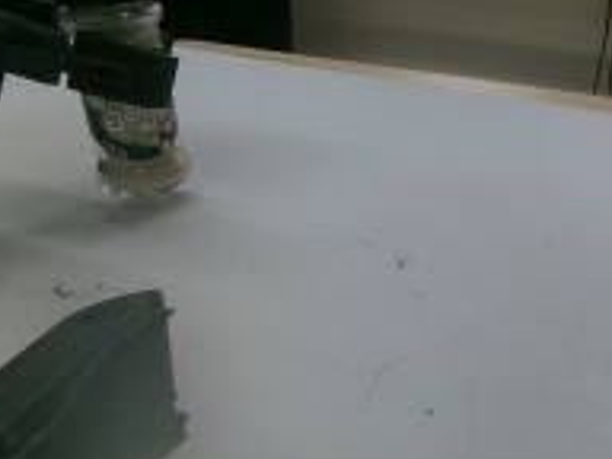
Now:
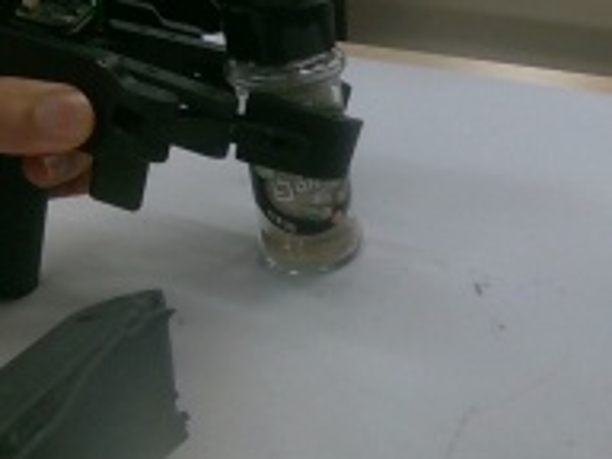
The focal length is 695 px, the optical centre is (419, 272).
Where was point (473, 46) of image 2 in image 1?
[417, 64]
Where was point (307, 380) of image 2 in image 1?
[239, 342]
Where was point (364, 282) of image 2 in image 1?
[296, 259]
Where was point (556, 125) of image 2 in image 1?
[481, 126]
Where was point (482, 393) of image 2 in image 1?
[399, 349]
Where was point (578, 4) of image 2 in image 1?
[517, 25]
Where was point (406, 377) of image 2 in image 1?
[330, 337]
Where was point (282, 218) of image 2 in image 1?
moved
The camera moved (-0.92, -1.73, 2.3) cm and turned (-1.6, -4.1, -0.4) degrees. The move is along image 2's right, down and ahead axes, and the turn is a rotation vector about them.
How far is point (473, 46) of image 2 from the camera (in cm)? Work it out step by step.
In image 1: (417, 64)
Lens distortion: small
Without the rotation = (417, 64) rotated by (1.6, 4.1, 0.4) degrees = (469, 42)
Disparity in x = 469 − 473 = -4 px, too small to triangulate
Depth by eye ≈ 162.2 cm
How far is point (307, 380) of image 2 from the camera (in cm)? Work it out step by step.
In image 1: (239, 342)
Lens distortion: small
Without the rotation = (239, 342) rotated by (1.6, 4.1, 0.4) degrees = (291, 320)
Disparity in y = 320 − 380 = -60 px
Pixels from centre = 320 − 272 = 48 px
Depth = (focal length × move down − pixels from centre × move ahead) / disparity = (695 × (-1.73) − 48 × 2.3) / (-60) = (-1202.35 − 110.4) / (-60) = -1312.75 / (-60) = 21.9 cm
